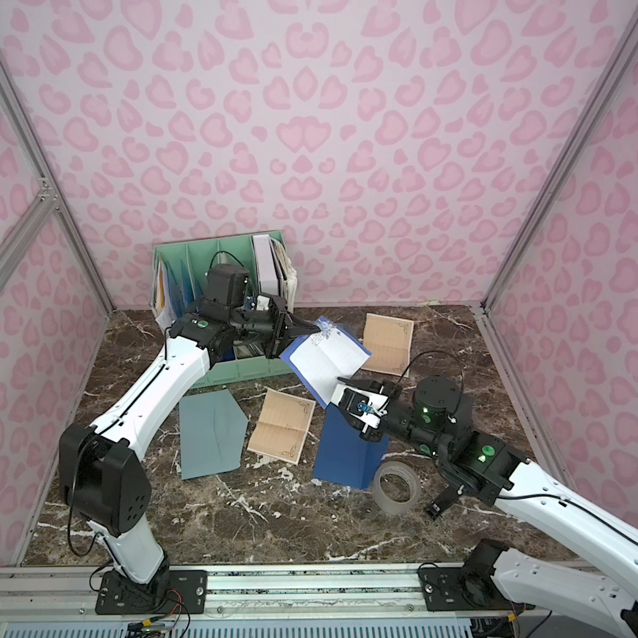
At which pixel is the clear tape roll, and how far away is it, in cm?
(395, 487), 87.9 cm
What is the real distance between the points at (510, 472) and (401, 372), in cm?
57.4
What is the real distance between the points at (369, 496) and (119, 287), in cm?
92.1
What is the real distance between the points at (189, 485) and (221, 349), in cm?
43.0
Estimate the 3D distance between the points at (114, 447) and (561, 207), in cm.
110.0
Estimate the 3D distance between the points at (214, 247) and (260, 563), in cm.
72.0
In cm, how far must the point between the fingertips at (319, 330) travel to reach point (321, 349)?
3.8
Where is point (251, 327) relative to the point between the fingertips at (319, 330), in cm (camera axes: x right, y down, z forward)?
-12.2, -0.4, -7.0
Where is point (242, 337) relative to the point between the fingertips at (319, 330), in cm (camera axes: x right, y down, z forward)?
-13.7, 1.4, -6.5
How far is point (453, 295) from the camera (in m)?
1.254
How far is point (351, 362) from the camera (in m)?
0.744
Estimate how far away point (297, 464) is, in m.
0.904
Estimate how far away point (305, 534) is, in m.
0.819
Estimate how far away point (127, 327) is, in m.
1.192
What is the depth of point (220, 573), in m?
0.781
